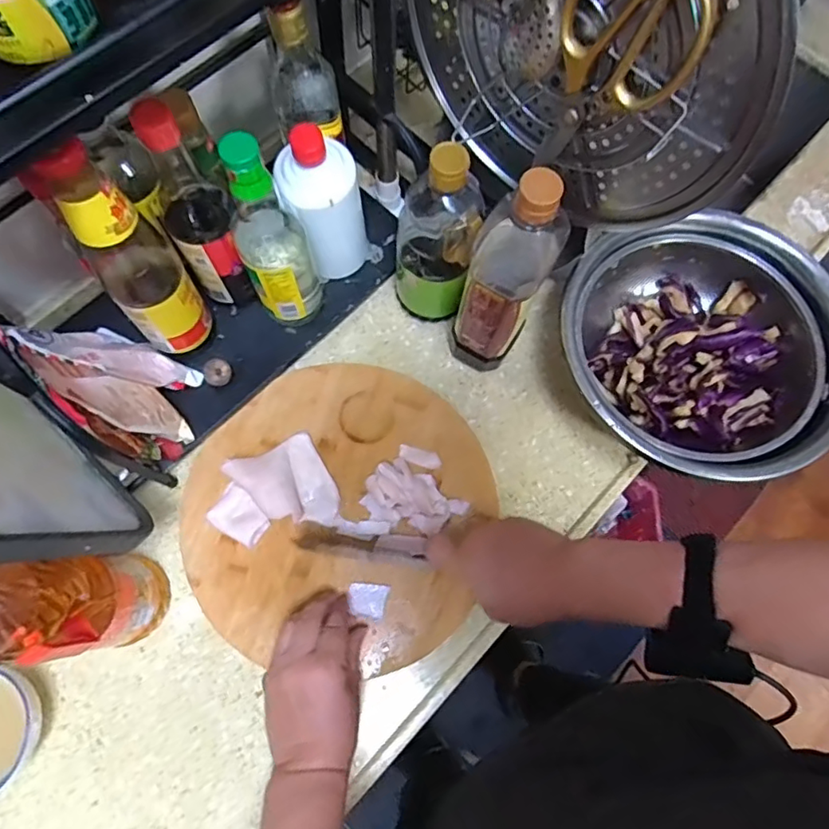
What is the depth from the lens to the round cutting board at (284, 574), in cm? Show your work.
Edge pixels: (179, 509), (500, 509)
Physical size parallel to the image plane ≈ 33.8 cm
Size in pixels = 500 - 179 = 321 px
Focal length ≈ 570 px
Depth = focal length · physical size / size in pixels = 570 · 33.8 / 321 = 60.0 cm
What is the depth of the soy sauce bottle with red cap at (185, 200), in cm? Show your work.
Edge pixels: (158, 97), (228, 304)
Physical size parallel to the image plane ≈ 19.9 cm
Size in pixels = √((228 - 158)² + (304 - 97)²) = 219 px
Depth = focal length · physical size / size in pixels = 570 · 19.9 / 219 = 51.8 cm
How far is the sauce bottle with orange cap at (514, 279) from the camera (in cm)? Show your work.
Edge pixels: (556, 172), (460, 359)
Physical size parallel to the image plane ≈ 20.0 cm
Size in pixels = √((556 - 460)² + (359 - 172)²) = 210 px
Depth = focal length · physical size / size in pixels = 570 · 20.0 / 210 = 54.3 cm
